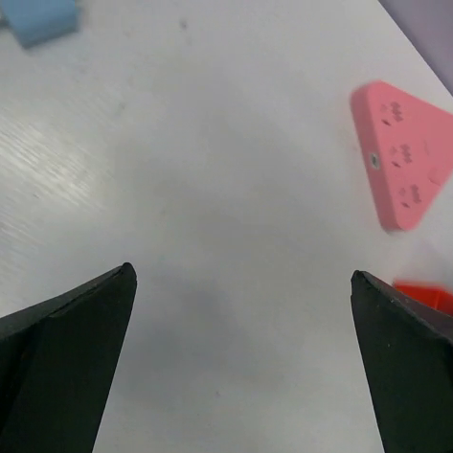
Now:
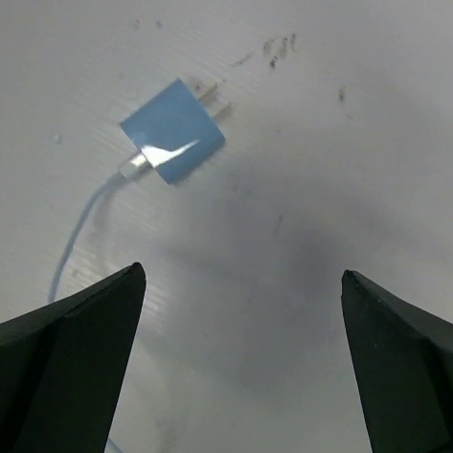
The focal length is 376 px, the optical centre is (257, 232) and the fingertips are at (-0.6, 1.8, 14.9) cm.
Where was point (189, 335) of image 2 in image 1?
[18, 193]
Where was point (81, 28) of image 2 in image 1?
out of view
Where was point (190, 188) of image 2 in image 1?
[41, 59]
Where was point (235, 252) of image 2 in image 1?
[76, 125]
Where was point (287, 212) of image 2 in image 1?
[131, 103]
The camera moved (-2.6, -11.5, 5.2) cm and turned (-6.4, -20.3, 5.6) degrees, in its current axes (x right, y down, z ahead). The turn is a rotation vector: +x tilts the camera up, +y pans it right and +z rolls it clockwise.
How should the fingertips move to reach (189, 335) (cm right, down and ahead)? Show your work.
Match in image 1: (18, 193)
Lens distortion: small
Corrected for the turn = (18, 193) rotated by (6.4, 20.3, -5.6) degrees = (170, 173)
Parallax in y = 173 - 335 = -162 px
Pixels from centre = 173 - 232 = -59 px
Depth = (focal length * move down - pixels from centre * move ahead) / parallax = (376 * (-11.5) - (-59) * 5.2) / (-162) = (-4324 - (-306.8)) / (-162) = -4017.2 / (-162) = 24.8 cm
Right of the camera = (x - centre x) * depth / focal length = (189 - 257) * 24.8 / 376 = -4.5 cm
Down from the camera = (y - centre y) * depth / focal length = (335 - 232) * 24.8 / 376 = 6.8 cm
From the fingertips = (right, down, depth) - fingertips = (-4.5, 6.8, 24.8) - (-0.6, 1.8, 14.9) = (-3.9, 5.0, 9.9) cm
Between the fingers? no
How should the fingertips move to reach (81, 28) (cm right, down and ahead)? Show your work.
Match in image 1: out of view, so can't triangulate
Depth by eye: about 21.3 cm
Right of the camera: about -10.1 cm
Down from the camera: about -11.7 cm
From the fingertips = (right, down, depth) - fingertips = (-10.1, -11.7, 21.3) - (-0.6, 1.8, 14.9) = (-9.5, -13.5, 6.4) cm
Between the fingers? no
